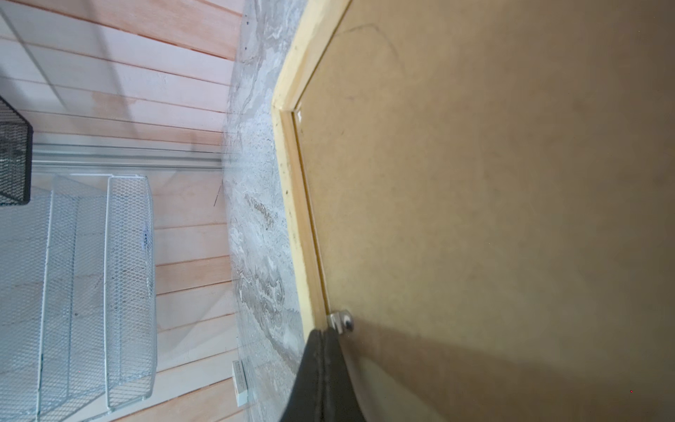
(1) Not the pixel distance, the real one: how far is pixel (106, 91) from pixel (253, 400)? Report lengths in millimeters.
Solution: 472 millimeters
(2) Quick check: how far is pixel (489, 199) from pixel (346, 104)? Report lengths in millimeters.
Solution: 57 millimeters
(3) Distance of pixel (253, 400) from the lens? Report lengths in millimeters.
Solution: 334 millimeters
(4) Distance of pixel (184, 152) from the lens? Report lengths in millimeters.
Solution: 525 millimeters
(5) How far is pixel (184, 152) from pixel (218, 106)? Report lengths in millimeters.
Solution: 176 millimeters
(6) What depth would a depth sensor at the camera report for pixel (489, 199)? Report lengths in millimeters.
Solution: 48 millimeters
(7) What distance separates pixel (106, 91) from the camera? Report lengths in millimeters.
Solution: 347 millimeters
